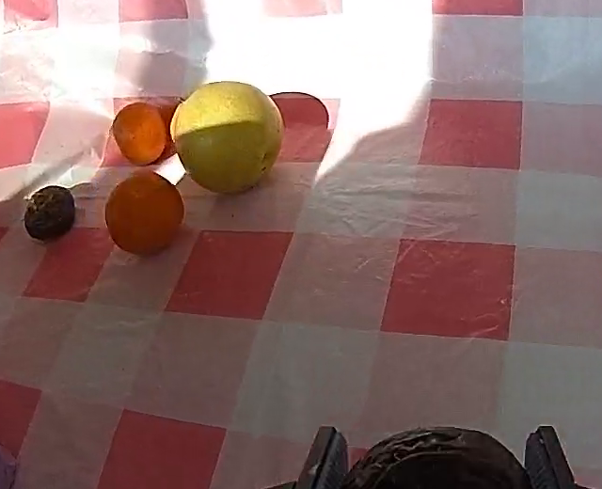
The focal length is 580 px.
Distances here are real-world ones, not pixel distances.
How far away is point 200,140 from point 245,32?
0.104 m

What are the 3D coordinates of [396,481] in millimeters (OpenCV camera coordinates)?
(16, 41, 94)

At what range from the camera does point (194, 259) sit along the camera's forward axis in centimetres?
30.8

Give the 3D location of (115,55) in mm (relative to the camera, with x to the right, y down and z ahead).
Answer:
(-139, -136, 391)

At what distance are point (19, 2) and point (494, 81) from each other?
1.164 ft

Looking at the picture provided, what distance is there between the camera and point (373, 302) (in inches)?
10.21

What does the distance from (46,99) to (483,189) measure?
0.325m

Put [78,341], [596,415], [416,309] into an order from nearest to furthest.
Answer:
[596,415]
[416,309]
[78,341]

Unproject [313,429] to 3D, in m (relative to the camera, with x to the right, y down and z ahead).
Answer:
(0.004, 0.073, 0.224)

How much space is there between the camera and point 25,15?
0.390 metres

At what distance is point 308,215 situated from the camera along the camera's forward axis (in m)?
0.308

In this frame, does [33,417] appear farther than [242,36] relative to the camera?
No

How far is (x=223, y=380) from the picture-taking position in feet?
0.826

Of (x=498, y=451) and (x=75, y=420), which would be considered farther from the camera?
(x=75, y=420)

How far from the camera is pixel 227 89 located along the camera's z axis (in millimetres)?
305

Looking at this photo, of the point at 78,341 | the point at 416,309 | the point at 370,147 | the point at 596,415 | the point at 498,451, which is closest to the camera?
the point at 498,451

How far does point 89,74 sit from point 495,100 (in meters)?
0.285

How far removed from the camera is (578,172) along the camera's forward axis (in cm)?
28.4

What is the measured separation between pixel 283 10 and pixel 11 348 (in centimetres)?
25.8

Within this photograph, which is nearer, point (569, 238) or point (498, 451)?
point (498, 451)

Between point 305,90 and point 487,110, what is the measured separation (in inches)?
4.64

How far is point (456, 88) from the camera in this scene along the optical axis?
0.336m

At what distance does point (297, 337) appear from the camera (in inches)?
10.13
